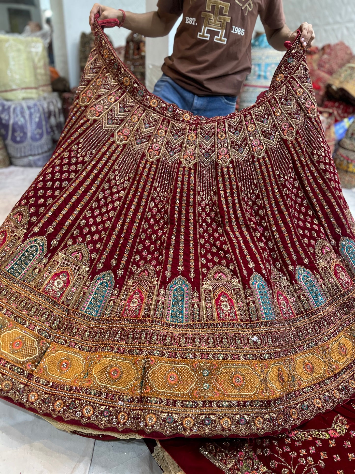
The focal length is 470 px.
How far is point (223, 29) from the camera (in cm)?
185.2
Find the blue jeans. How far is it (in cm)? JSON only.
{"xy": [193, 99], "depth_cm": 196.3}
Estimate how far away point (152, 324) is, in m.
1.54
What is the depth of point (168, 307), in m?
1.58
